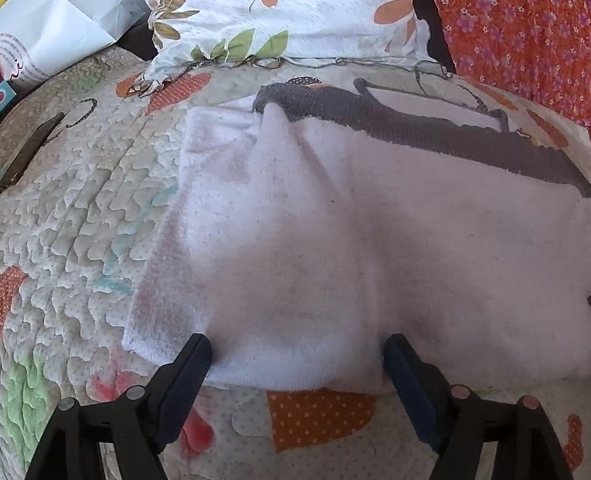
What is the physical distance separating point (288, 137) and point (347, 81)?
17.7 centimetres

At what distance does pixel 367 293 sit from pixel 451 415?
6.6cm

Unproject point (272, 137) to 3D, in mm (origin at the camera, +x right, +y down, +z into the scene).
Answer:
(-14, -63, 157)

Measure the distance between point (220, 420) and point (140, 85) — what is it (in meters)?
0.399

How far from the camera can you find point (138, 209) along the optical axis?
179 mm

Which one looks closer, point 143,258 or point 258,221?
point 258,221

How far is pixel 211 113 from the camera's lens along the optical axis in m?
0.213

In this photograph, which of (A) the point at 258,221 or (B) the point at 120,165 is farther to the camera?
(B) the point at 120,165

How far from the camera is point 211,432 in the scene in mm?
95

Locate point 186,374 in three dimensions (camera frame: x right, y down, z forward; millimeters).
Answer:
(-39, 46, 80)

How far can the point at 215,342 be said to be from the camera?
0.109 m

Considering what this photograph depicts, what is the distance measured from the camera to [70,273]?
14.6 centimetres

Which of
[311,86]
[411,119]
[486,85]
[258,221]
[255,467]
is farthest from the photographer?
[486,85]

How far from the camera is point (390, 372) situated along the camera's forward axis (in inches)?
3.68

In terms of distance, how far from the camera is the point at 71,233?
0.540ft

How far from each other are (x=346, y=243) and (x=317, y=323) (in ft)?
0.132

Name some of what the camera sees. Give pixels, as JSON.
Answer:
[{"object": "grey band", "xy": [432, 134]}, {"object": "quilt", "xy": [61, 216]}]

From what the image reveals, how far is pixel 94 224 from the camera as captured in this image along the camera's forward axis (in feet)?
0.564
